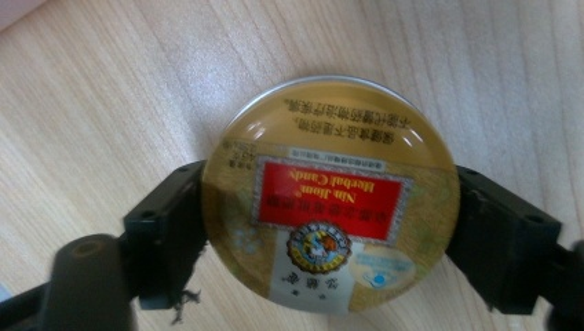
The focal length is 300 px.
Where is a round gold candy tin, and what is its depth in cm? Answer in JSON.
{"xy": [331, 193], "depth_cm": 7.5}
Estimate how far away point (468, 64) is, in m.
0.089
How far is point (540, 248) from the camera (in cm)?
6.3
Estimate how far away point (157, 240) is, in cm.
6.3
